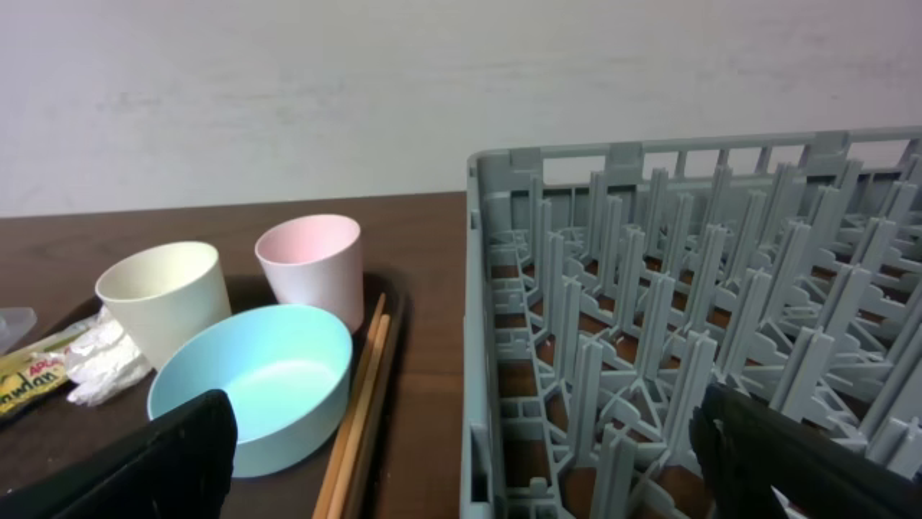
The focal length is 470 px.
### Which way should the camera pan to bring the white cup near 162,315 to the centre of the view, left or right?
left

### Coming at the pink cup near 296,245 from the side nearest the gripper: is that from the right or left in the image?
right

